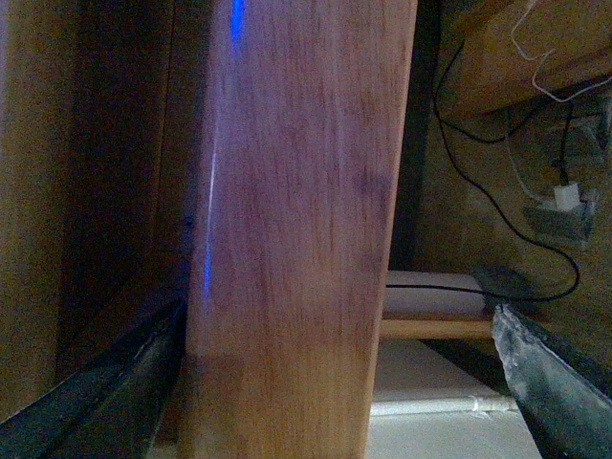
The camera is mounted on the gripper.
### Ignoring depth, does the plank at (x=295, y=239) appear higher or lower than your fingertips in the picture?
higher

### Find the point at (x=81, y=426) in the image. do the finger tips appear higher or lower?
higher

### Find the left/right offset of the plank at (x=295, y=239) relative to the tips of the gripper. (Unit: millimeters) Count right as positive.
-11

